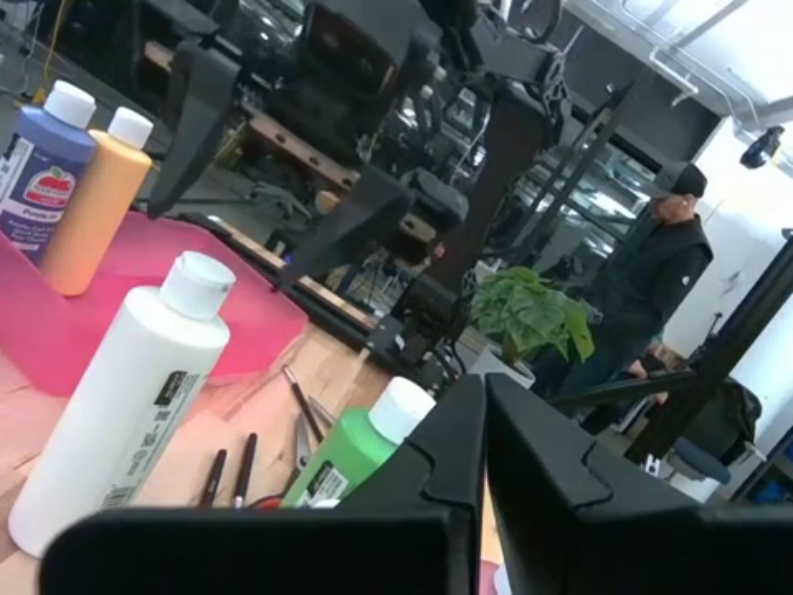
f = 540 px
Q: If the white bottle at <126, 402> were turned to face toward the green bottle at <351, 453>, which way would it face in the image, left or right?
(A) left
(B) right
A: B
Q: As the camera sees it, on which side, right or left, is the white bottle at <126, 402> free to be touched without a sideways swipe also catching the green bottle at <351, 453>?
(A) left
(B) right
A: A
